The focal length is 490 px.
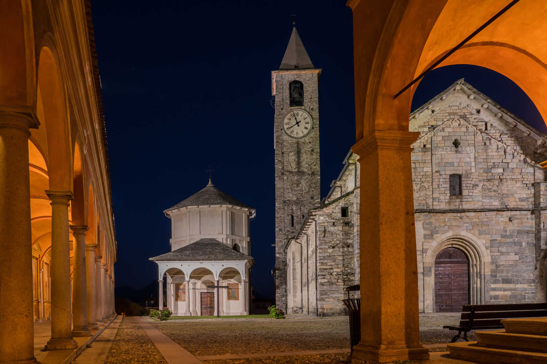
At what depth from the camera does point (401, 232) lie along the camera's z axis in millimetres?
6098

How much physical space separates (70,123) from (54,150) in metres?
0.60

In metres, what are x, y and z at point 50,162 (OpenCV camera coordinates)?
(-3.59, -0.32, 7.85)

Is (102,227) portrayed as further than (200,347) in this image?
Yes

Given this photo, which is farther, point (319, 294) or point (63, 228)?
point (319, 294)

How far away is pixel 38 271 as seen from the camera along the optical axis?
24.0 metres

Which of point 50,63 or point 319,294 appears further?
point 319,294

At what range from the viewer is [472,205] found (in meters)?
20.7

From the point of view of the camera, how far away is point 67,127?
7.87 metres

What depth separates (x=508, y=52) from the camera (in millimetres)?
7625

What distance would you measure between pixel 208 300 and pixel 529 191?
26.1 m

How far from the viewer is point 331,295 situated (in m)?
24.8

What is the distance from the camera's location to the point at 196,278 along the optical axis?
39188 mm

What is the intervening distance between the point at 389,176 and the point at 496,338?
8.21 feet

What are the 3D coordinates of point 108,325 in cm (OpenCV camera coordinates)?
(-615, 536, 1817)

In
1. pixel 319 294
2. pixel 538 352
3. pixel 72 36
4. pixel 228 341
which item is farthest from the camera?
pixel 319 294

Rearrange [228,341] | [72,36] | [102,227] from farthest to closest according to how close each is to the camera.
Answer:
[102,227] → [228,341] → [72,36]

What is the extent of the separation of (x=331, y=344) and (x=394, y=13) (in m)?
6.35

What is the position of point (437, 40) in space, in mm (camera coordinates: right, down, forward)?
(2357, -2045, 7020)

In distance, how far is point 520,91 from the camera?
35000 mm

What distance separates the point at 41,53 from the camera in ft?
21.0

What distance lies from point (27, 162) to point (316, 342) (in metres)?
7.15

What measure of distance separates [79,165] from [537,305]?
9147mm
